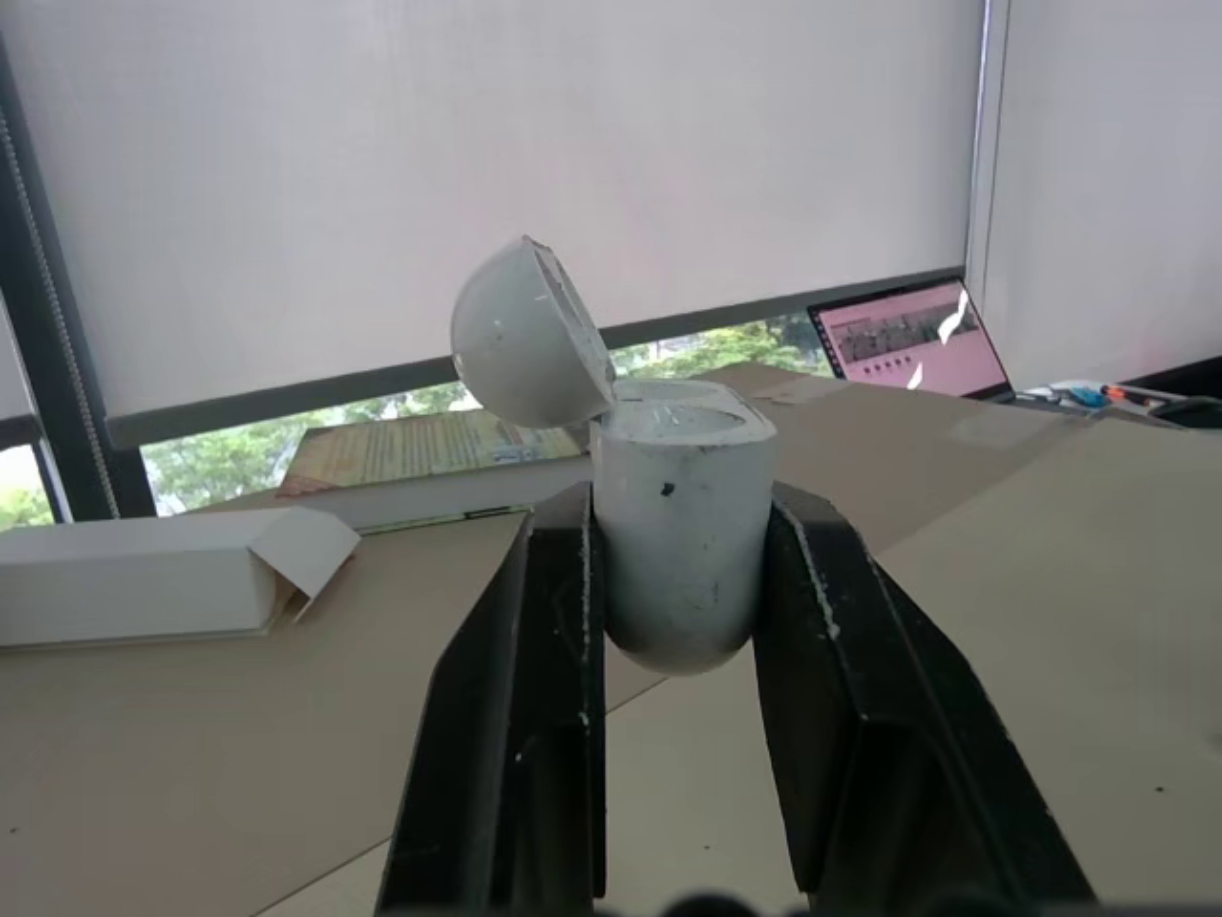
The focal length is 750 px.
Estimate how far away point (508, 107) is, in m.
0.805
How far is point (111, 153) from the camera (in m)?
0.617
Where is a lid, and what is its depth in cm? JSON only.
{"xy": [531, 358], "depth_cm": 7.8}
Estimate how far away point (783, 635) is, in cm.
7.7
